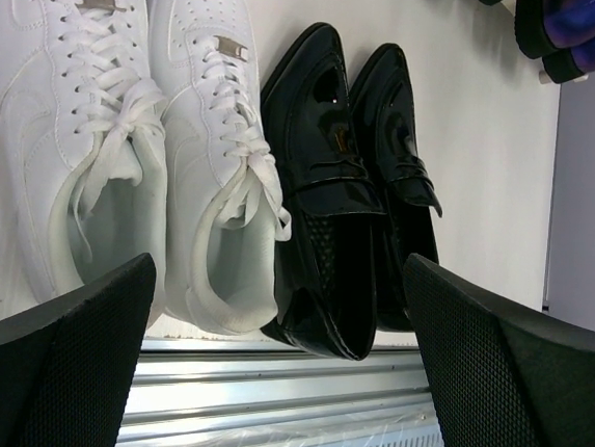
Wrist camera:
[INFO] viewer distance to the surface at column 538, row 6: 52 cm
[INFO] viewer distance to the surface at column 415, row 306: 14 cm
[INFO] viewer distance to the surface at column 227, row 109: 26 cm
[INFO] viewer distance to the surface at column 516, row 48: 68 cm
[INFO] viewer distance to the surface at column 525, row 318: 9 cm
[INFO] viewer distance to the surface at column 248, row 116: 27 cm
